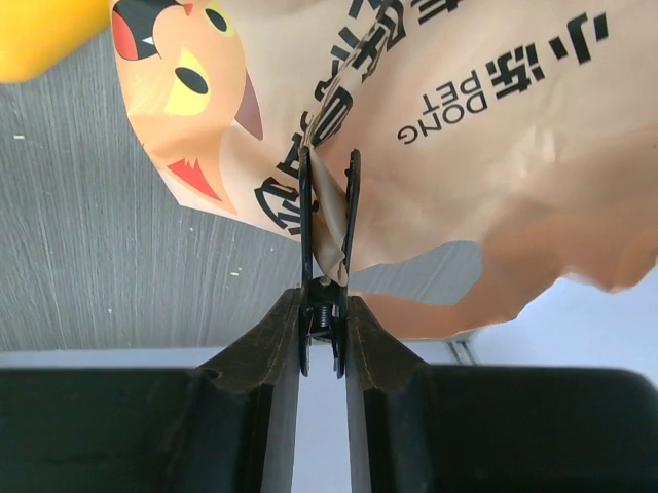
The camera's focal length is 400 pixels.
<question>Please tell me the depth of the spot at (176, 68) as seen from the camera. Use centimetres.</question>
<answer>Estimated at 15.4 centimetres.</answer>
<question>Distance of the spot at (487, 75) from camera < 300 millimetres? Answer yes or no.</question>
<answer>yes</answer>
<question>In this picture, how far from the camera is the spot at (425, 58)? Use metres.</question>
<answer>It's about 0.129 metres away.</answer>
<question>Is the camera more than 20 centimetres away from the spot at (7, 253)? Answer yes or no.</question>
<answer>yes</answer>
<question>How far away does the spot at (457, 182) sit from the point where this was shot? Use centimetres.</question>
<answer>Around 14.1 centimetres.</answer>
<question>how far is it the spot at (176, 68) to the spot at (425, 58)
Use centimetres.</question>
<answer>About 9.4 centimetres apart.</answer>
